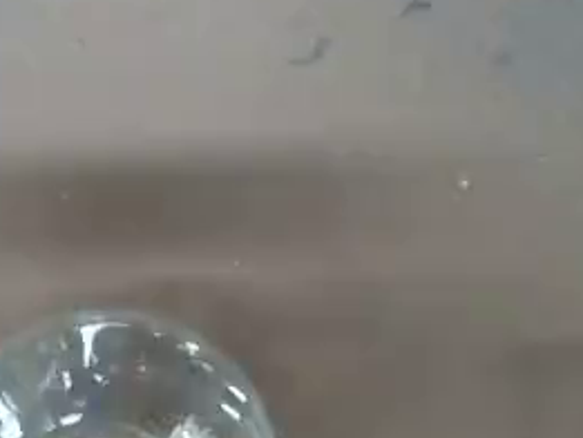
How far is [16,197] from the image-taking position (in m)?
0.27

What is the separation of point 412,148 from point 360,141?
0.02 meters

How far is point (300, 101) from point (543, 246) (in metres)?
0.10

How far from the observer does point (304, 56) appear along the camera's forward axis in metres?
0.28

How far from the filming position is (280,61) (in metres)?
0.27

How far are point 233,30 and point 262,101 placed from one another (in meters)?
0.02

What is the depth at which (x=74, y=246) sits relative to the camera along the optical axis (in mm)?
271

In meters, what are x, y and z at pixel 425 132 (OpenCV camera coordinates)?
(0.041, -0.027, 0.287)

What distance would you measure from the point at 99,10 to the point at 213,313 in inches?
4.05

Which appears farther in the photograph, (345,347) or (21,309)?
(345,347)

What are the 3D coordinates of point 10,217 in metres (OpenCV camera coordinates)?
(-0.089, -0.001, 0.266)

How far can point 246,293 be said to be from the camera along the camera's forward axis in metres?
0.28

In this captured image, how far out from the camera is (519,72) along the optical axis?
0.29 m

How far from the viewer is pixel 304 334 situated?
0.951 feet

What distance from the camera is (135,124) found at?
26.8 centimetres

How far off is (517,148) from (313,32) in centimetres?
7.6

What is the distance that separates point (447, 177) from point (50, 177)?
12.7cm

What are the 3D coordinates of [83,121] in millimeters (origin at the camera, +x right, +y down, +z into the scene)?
(-65, -30, 265)

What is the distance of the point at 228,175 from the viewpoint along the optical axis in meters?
0.28
